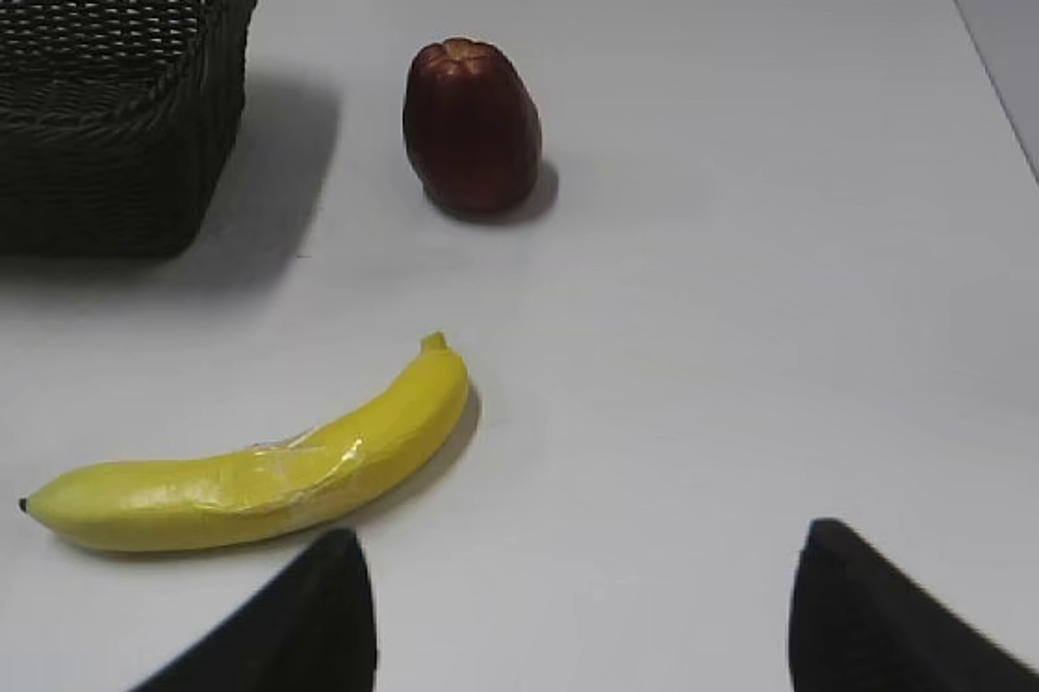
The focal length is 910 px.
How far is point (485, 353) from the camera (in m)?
0.440
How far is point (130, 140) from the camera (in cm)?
38.2
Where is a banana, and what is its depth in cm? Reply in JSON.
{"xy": [262, 474], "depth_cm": 36.0}
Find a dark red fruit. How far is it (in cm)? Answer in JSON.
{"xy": [474, 127], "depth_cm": 45.7}
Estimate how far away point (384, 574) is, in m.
0.368
